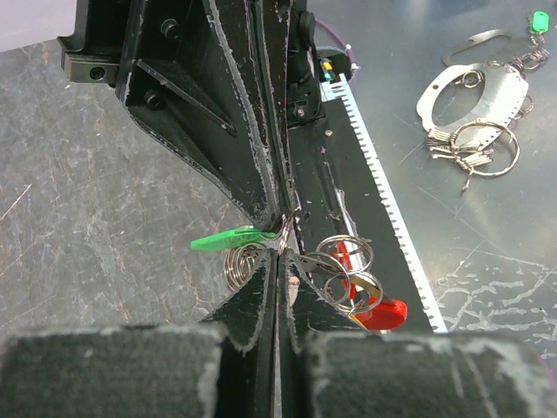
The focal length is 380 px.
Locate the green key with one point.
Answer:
[226,238]

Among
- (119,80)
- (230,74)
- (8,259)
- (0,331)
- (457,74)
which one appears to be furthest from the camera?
(457,74)

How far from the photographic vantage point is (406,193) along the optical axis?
1.553ft

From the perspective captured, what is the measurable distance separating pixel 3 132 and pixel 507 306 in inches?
30.48

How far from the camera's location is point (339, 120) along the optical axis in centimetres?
54.0

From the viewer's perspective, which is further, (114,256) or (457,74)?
(457,74)

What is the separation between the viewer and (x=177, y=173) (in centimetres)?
53.8

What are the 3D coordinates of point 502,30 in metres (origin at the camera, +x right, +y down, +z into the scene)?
(0.353, -0.282, 0.584)

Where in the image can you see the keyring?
(244, 266)

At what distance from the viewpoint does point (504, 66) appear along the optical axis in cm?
53.3

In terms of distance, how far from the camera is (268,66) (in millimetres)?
132

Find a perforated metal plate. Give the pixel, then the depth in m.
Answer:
(473, 104), 0.522 m

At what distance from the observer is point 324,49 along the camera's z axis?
614 mm

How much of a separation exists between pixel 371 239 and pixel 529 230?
0.597ft

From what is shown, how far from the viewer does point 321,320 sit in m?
0.082

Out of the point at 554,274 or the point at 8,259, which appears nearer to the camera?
the point at 554,274

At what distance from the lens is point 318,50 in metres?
0.614

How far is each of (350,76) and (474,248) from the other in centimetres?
31.6

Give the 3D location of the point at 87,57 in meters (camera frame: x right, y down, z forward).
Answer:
(-0.074, -0.059, 0.146)

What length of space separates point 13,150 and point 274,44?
2.075ft
